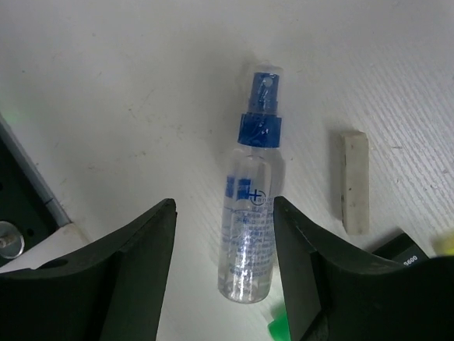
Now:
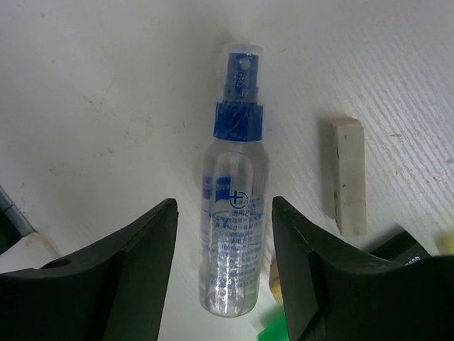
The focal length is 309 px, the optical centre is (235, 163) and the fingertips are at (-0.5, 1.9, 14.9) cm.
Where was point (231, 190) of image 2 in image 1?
[251, 189]
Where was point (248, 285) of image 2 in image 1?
[263, 276]
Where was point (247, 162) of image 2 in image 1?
[266, 166]
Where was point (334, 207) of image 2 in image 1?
[341, 208]
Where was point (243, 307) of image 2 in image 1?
[256, 295]
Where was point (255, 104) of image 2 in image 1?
[275, 116]
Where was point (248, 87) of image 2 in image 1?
[270, 102]
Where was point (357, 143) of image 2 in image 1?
[362, 152]
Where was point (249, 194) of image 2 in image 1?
[267, 193]
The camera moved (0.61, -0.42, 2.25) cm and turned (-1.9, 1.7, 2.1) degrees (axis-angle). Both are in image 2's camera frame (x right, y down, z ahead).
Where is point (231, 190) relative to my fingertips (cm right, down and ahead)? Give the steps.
Match in image 1: (251, 189)
Lens distortion: small
Without the rotation = (251, 189) rotated by (1.9, -1.7, -2.1) degrees = (243, 178)
Disparity in x = 243 - 231 = 12 px
Pixels from centre = 243 - 235 = 8 px
Depth = (focal length * move right - pixels from centre * move ahead) / disparity = (309 * 0.61 - 8 * 2.25) / 12 = (188.49 - 18) / 12 = 170.49 / 12 = 14.2 cm
Right of the camera = (x - centre x) * depth / focal length = (231 - 235) * 14.2 / 309 = -0.2 cm
Down from the camera = (y - centre y) * depth / focal length = (190 - 163) * 14.2 / 309 = 1.2 cm
Offset = (right, down, depth) - fingertips = (-0.2, 1.2, 14.2) - (-0.5, 1.9, 14.9) = (0.3, -0.7, -0.7) cm
Would closing now pinch that exact spot? yes
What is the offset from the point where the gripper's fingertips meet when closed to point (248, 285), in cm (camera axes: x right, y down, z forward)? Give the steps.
Match in image 1: (263, 276)
Lens distortion: small
Without the rotation = (263, 276) rotated by (1.9, -1.7, -2.1) degrees = (257, 263)
Disparity in y = 263 - 285 = -22 px
Pixels from centre = 263 - 163 = 100 px
Depth = (focal length * move down - pixels from centre * move ahead) / disparity = (309 * (-0.42) - 100 * 2.25) / (-22) = (-129.78 - 225) / (-22) = -354.78 / (-22) = 16.1 cm
Right of the camera = (x - centre x) * depth / focal length = (248 - 235) * 16.1 / 309 = 0.7 cm
Down from the camera = (y - centre y) * depth / focal length = (285 - 163) * 16.1 / 309 = 6.4 cm
Offset = (right, down, depth) - fingertips = (0.7, 6.4, 16.1) - (-0.5, 1.9, 14.9) = (1.2, 4.5, 1.2) cm
Would closing now pinch that exact spot? no
